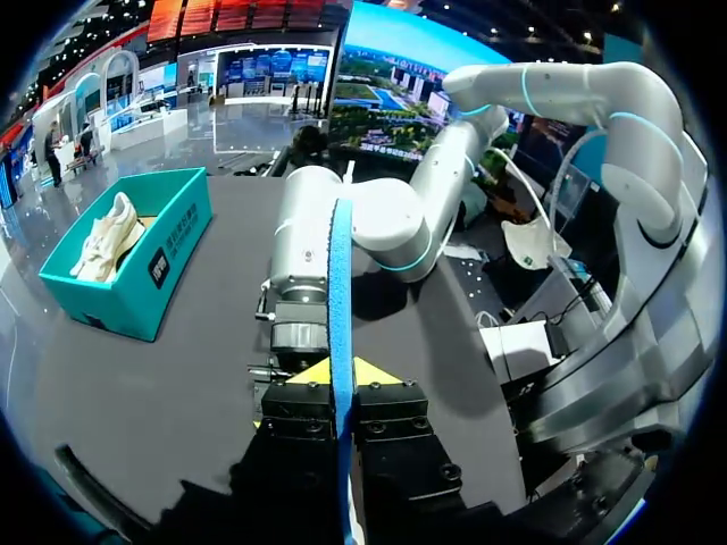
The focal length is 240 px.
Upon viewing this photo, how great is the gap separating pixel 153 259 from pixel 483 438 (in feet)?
2.003

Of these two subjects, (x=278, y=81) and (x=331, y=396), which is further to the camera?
(x=278, y=81)

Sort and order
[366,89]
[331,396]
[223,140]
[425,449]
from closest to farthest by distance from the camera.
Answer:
1. [425,449]
2. [331,396]
3. [366,89]
4. [223,140]

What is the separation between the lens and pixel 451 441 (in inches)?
10.86

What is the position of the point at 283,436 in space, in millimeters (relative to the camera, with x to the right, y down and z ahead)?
(-25, 59, 68)

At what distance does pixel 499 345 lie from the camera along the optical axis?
2.230ft

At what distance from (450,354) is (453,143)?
378 millimetres

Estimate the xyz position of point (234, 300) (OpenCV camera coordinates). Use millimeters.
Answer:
(-211, 53, 389)

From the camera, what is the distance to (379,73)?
58.16 inches

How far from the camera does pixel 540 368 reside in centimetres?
62.7

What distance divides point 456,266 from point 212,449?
6.349 feet

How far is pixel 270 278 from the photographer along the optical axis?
0.281 meters

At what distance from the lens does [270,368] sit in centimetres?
25.1

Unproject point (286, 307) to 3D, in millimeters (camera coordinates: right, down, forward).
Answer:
(-71, 39, 246)

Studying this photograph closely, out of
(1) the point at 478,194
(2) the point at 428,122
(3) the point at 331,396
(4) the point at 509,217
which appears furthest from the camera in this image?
(4) the point at 509,217

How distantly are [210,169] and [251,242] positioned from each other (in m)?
2.709

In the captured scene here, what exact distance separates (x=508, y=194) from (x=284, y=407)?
13.479 feet

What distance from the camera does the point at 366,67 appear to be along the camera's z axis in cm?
145.4

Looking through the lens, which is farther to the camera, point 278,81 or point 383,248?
point 278,81

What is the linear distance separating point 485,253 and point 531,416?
1.841 metres

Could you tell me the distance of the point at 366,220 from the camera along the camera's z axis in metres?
0.291

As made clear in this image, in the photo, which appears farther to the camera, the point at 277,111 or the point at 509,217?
the point at 277,111

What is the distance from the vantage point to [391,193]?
29.2cm
